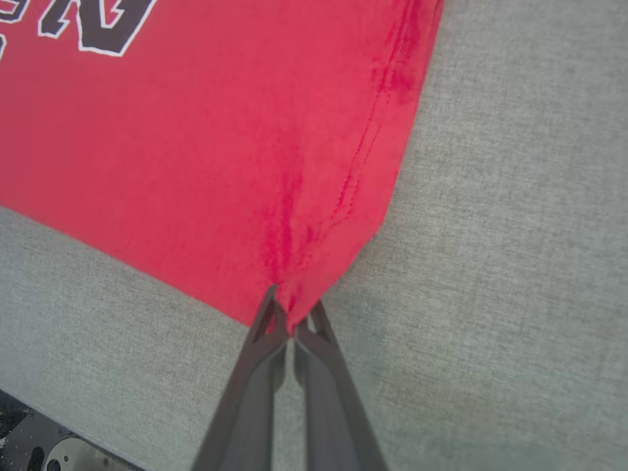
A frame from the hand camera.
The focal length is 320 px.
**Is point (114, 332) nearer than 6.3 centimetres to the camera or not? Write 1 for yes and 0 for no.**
0

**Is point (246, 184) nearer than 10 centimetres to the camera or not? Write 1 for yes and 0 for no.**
0

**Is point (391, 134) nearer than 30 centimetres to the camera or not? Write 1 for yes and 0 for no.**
1

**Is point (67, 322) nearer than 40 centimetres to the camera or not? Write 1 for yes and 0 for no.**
1

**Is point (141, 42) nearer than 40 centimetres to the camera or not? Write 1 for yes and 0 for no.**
1

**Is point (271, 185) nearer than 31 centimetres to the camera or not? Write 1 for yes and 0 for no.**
1

